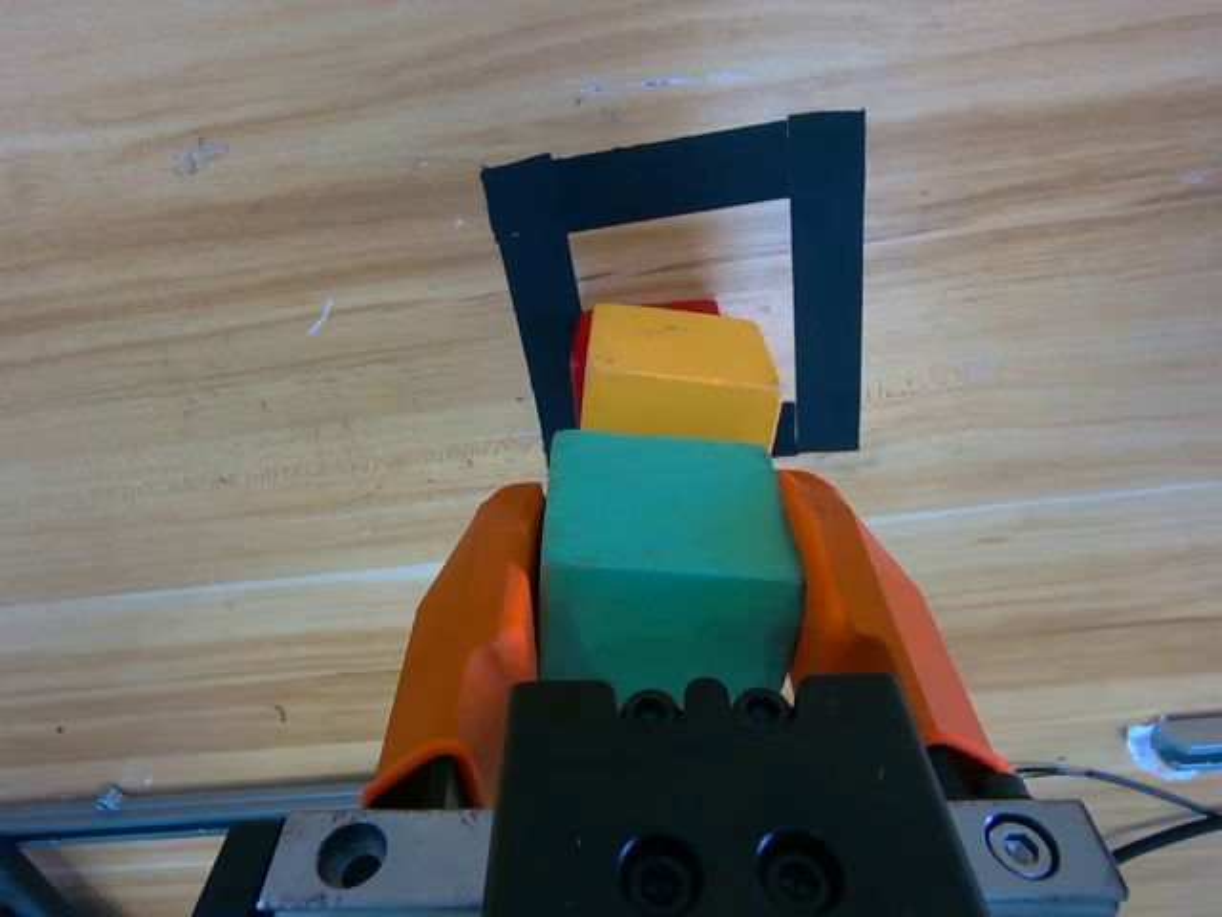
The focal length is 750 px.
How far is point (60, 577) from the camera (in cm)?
28.4
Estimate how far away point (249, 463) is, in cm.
25.5
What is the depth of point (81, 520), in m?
0.269
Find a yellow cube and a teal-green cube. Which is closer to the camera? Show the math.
Yellow cube: at (669, 373), depth: about 14.5 cm
Teal-green cube: at (673, 587), depth: about 11.3 cm
Depths: 11.3 < 14.5
Closer: teal-green cube
